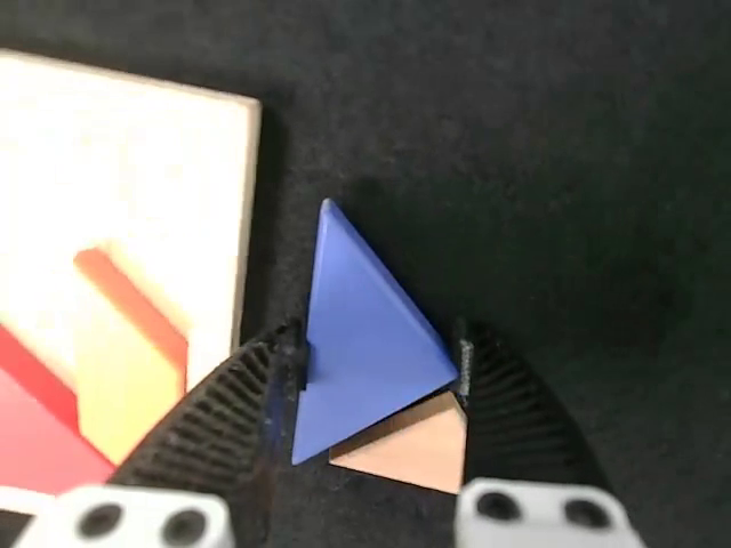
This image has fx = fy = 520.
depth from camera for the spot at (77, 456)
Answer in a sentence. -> From the lens, the spot at (77, 456) is about 5.1 in away.
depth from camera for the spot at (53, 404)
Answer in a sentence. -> From the lens, the spot at (53, 404) is about 4.9 in away.
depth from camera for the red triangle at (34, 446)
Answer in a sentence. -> From the lens, the red triangle at (34, 446) is about 5.1 in away.
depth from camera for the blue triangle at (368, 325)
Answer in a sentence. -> From the lens, the blue triangle at (368, 325) is about 4.4 in away.
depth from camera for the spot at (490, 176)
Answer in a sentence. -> From the lens, the spot at (490, 176) is about 4.1 in away.
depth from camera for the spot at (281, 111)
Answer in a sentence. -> From the lens, the spot at (281, 111) is about 4.0 in away.
